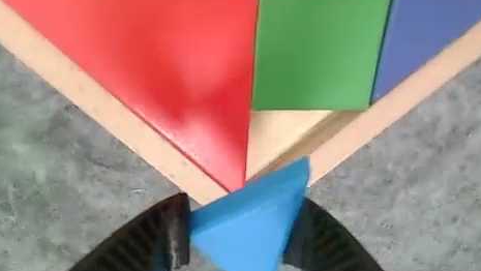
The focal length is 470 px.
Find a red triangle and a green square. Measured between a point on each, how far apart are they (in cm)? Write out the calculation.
Red triangle: pixel (156, 56), depth ≈ 12.9 cm
Green square: pixel (321, 44), depth ≈ 13.0 cm
Difference across the image ≈ 4.6 cm
Depth difference = 13.0 - 12.9 = 0.1 cm
Total distance = √(difference across the image² + depth difference²) = √(4.6² + 0.1²) = 4.6 cm
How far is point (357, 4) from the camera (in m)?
0.125
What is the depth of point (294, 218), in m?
0.112
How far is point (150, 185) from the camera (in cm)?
16.0
